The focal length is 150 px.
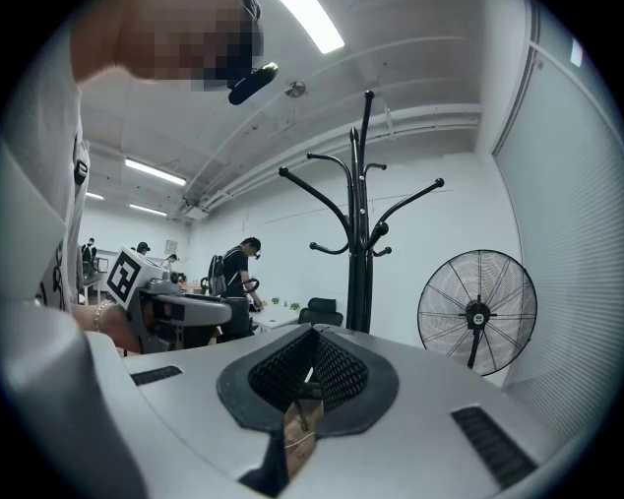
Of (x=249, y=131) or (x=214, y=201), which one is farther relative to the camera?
(x=214, y=201)

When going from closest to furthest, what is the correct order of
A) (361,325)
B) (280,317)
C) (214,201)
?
(361,325), (280,317), (214,201)

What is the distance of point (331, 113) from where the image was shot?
170.5 cm

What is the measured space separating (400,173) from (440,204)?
0.582 metres

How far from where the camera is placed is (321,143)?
1.487 m

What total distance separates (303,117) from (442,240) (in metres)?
2.218

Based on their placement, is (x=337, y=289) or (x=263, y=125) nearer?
(x=337, y=289)

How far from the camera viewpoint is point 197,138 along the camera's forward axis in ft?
6.542

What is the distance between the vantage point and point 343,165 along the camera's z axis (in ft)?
1.264

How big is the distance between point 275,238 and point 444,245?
218.4cm

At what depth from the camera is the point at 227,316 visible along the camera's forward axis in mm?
159

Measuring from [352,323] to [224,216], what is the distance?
4017 mm

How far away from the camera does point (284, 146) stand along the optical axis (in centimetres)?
223.1

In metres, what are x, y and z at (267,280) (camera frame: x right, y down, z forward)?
(-0.701, 0.478, 2.251)

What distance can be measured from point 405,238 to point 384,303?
69.0cm

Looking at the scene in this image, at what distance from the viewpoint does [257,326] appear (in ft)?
4.898

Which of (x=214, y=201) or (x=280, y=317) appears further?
(x=214, y=201)

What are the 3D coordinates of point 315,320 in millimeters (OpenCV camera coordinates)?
(36, 771, 1526)

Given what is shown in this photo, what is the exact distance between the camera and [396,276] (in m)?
1.347

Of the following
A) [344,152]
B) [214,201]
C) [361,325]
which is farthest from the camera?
[214,201]

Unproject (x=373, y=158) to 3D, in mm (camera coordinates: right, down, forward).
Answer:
(799, -1184, 1681)

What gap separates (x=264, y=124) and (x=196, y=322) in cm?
302.2

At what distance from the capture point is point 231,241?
300.9 cm
